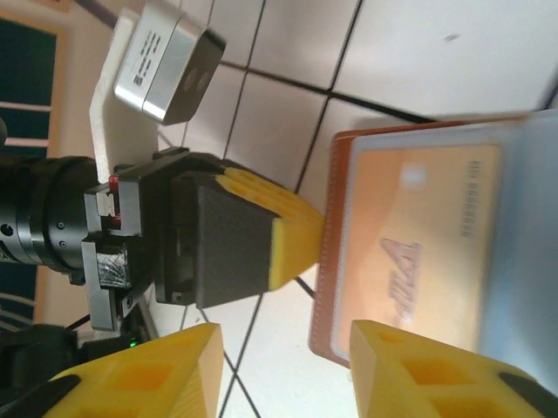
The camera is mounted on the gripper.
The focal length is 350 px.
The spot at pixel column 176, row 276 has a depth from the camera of 164 millimeters.
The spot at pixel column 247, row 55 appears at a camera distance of 257 millimeters.
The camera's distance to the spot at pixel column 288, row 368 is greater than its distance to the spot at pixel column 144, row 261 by 55 millimeters.
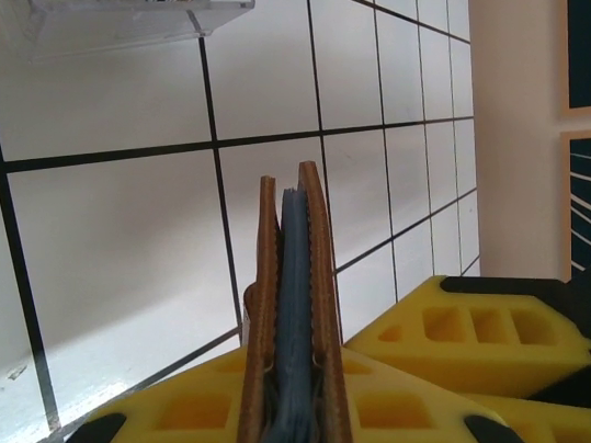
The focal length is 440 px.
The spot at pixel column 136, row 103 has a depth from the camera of 184 millimeters.
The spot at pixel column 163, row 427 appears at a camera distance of 62 millimeters.
